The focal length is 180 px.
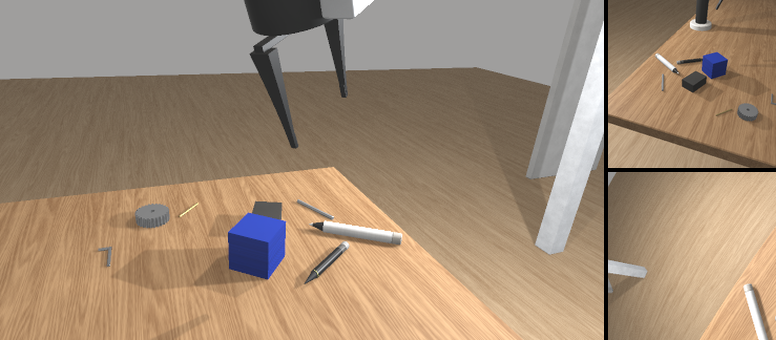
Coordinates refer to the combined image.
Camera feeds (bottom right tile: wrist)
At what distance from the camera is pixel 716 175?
142.0cm

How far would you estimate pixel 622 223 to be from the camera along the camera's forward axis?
2.45m

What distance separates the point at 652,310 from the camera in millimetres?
1550

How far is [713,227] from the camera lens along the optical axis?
4.174 ft

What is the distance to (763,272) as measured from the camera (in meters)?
0.28

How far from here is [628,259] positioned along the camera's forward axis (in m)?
2.05

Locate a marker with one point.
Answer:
(756, 317)

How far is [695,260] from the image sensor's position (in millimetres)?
1315

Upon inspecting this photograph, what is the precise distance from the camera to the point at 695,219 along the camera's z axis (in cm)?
142.0
